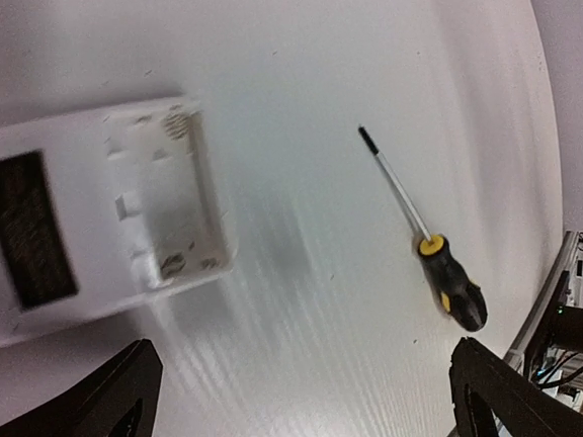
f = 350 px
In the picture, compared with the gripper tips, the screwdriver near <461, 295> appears higher.
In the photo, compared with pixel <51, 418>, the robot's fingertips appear higher.
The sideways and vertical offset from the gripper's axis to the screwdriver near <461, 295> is 0.09 metres to the right and 0.05 metres down.
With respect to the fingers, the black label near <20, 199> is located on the left.
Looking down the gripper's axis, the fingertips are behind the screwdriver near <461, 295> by 0.08 metres.
